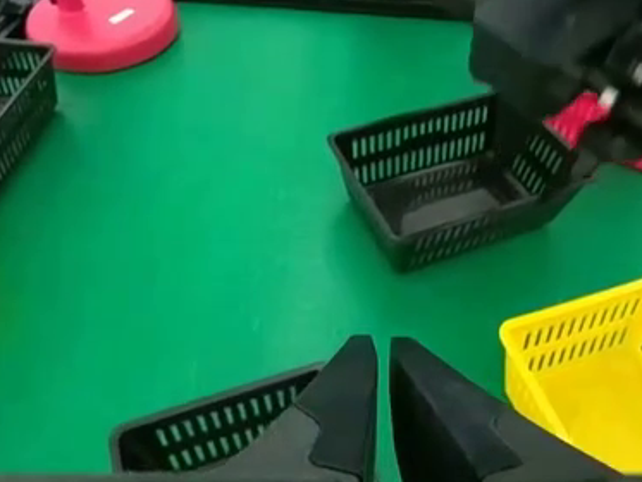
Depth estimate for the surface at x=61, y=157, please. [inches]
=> Roughly 18.3 inches.
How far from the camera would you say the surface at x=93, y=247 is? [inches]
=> Approximately 15.8 inches.
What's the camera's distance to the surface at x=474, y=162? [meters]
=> It's 0.457 meters away.
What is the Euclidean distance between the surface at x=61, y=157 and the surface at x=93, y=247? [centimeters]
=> I'd say 11.0 centimeters.
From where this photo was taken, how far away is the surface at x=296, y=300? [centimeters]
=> The depth is 37.0 centimeters.
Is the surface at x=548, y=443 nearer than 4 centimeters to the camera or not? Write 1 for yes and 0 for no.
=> 0
